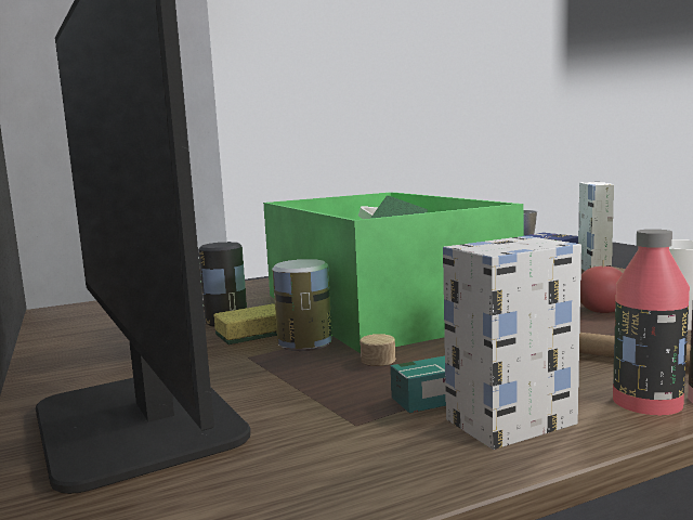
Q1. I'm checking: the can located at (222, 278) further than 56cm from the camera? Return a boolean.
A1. True

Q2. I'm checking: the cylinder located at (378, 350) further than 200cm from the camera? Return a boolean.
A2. False

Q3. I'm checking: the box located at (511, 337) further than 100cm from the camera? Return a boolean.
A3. False

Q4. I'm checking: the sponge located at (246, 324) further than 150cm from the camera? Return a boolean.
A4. False

